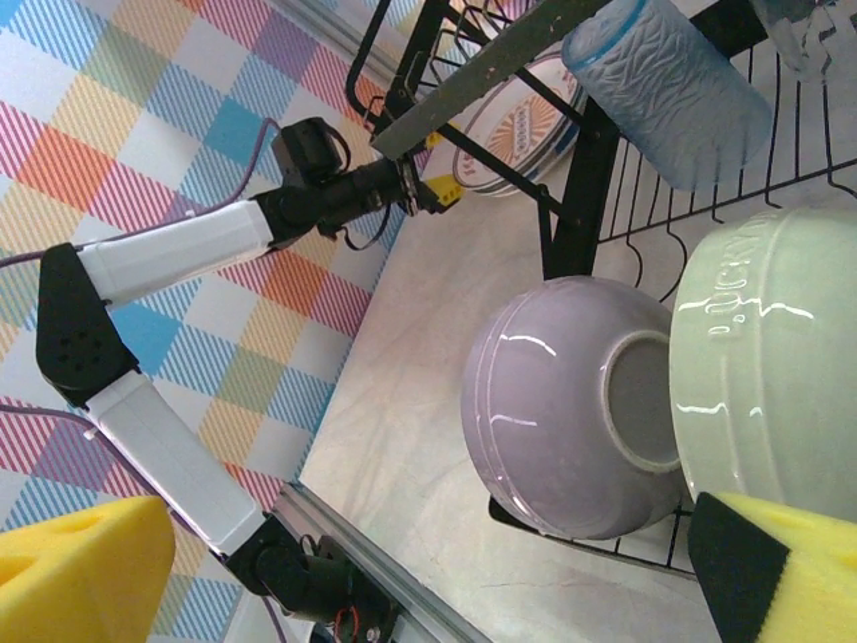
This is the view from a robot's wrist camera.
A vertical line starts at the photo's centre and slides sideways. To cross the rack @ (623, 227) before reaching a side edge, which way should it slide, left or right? Right
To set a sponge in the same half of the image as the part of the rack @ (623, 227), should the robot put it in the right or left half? Right
